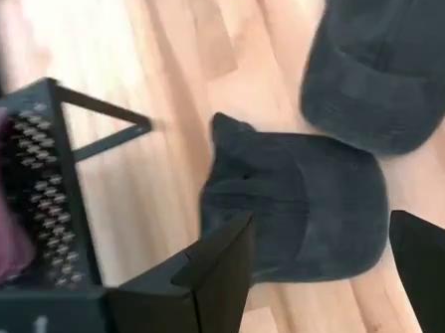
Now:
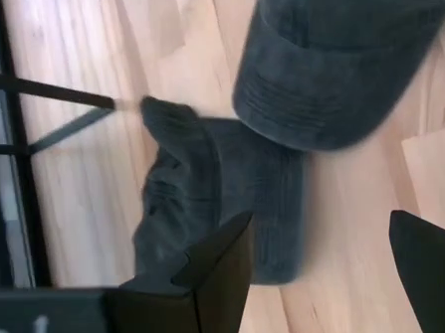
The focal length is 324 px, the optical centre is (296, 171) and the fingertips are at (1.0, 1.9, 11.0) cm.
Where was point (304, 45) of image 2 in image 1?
[385, 70]
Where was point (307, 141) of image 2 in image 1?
[384, 147]
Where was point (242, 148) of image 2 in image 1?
[319, 156]
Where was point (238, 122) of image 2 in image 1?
[303, 135]
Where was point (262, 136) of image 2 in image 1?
[344, 144]
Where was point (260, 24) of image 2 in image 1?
[335, 53]
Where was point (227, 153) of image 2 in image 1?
[305, 161]
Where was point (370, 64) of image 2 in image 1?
[431, 86]
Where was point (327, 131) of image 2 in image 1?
[398, 138]
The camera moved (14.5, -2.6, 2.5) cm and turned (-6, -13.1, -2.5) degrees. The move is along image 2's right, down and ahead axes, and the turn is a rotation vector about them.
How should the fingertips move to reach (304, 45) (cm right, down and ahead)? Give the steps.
Same point in image 1: (385, 70)
Lens distortion: small
Corrected for the turn = (385, 70) rotated by (6, 13.1, 2.5) degrees = (484, 25)
Disparity in x = 484 - 304 = 180 px
Pixels from centre = 484 - 296 = 188 px
Depth = (focal length · move right - pixels from centre · move ahead) / disparity = (324 · 14.5 - 188 · 2.5) / 180 = (4698 - 470) / 180 = 4228 / 180 = 23.5 cm
Right of the camera = (x - centre x) · depth / focal length = (304 - 296) · 23.5 / 324 = 0.6 cm
Down from the camera = (y - centre y) · depth / focal length = (45 - 171) · 23.5 / 324 = -9.1 cm
Offset = (right, down, depth) - fingertips = (0.6, -9.1, 23.5) - (1.0, 1.9, 11.0) = (-0.4, -11.0, 12.5) cm
Is that point where the fingertips would close? no
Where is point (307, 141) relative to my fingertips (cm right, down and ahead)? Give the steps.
Same point in image 1: (384, 147)
Lens distortion: small
Corrected for the turn = (384, 147) rotated by (6, 13.1, 2.5) degrees = (474, 114)
Disparity in x = 474 - 307 = 167 px
Pixels from centre = 474 - 296 = 178 px
Depth = (focal length · move right - pixels from centre · move ahead) / disparity = (324 · 14.5 - 178 · 2.5) / 167 = (4698 - 445) / 167 = 4253 / 167 = 25.5 cm
Right of the camera = (x - centre x) · depth / focal length = (307 - 296) · 25.5 / 324 = 0.9 cm
Down from the camera = (y - centre y) · depth / focal length = (141 - 171) · 25.5 / 324 = -2.4 cm
Offset = (right, down, depth) - fingertips = (0.9, -2.4, 25.5) - (1.0, 1.9, 11.0) = (-0.1, -4.3, 14.5) cm
Is that point where the fingertips would close? no
